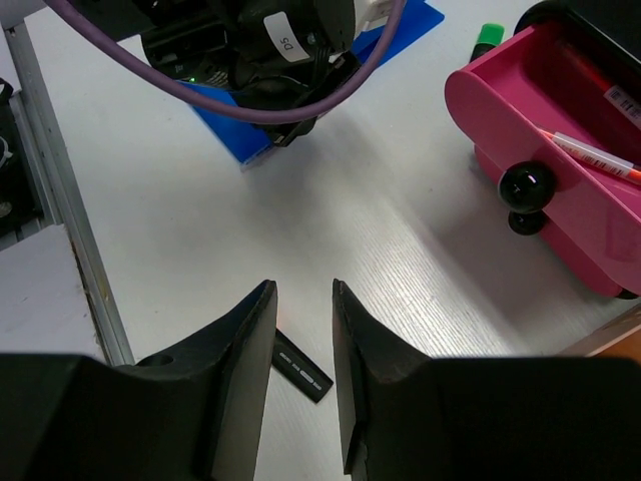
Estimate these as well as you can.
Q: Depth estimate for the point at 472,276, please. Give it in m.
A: The camera is 0.367m from the point at 472,276.
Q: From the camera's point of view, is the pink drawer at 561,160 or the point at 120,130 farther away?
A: The point at 120,130 sits farther back.
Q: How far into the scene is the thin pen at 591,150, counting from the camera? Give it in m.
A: Approximately 0.244m.
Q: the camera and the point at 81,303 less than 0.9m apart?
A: yes
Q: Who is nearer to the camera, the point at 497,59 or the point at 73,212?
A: The point at 497,59, it seems.
